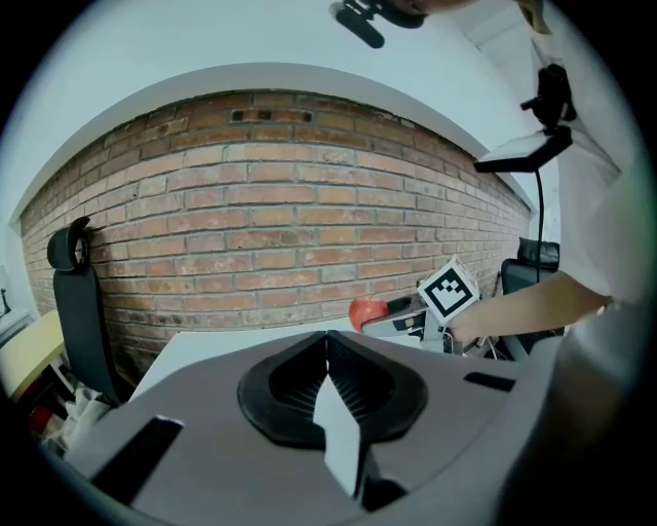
What's the z-distance of the surface at 366,266 from the camera?
=> 49.5 cm.
ok so the surface at 421,315 and the surface at 213,174, which one is further away from the camera in this shot
=> I'd go with the surface at 213,174.
More than 60 cm between the camera and the apple? (Y/N)
=> N.
